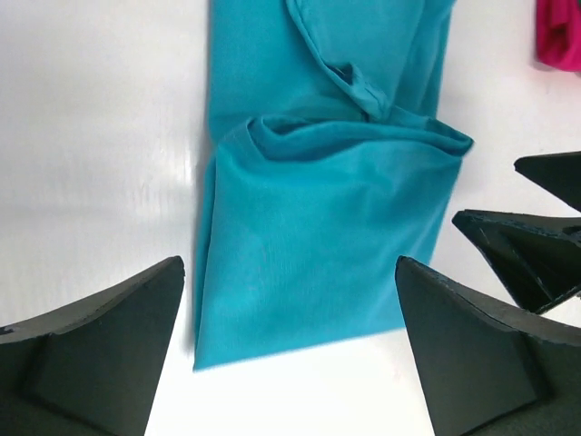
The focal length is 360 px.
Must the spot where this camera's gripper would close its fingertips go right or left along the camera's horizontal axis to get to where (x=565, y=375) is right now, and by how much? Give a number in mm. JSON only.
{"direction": "right", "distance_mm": 46}

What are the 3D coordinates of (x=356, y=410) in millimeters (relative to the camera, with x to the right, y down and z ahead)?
(63, 173, 329)

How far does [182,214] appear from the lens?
0.223 meters

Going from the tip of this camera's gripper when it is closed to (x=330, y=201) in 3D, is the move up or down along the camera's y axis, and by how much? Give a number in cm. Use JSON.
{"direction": "up", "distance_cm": 3.3}

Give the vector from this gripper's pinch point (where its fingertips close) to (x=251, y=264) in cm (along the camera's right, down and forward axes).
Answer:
(-2.3, 0.9, 8.3)

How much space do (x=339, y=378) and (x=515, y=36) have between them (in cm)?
37.2

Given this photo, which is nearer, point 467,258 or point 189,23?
point 189,23

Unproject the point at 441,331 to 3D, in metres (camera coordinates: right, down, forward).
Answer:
(0.045, 0.031, 0.104)

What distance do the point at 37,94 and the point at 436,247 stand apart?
319 millimetres

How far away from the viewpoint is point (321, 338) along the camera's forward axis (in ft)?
0.891

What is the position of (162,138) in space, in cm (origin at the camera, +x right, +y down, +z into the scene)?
(-7.4, -5.0, 20.8)

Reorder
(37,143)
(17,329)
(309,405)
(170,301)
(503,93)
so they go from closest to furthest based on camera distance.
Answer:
(17,329)
(170,301)
(37,143)
(309,405)
(503,93)

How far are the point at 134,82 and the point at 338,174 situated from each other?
134 mm

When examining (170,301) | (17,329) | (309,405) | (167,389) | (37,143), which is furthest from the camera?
(309,405)

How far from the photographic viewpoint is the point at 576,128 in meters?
0.439

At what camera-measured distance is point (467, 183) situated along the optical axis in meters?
0.352

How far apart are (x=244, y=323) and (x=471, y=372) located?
0.565 feet

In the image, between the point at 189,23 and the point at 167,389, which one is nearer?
the point at 189,23

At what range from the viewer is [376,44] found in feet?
0.853

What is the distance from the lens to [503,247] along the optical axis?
0.732 feet

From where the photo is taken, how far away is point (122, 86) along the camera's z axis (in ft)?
0.635

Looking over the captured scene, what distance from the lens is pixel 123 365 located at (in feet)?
0.321

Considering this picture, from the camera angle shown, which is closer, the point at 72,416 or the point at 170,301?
the point at 72,416

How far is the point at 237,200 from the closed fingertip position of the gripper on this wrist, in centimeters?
8.1

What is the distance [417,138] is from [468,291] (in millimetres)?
184

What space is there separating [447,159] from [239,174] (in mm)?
171

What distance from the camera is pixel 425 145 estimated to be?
0.265 metres
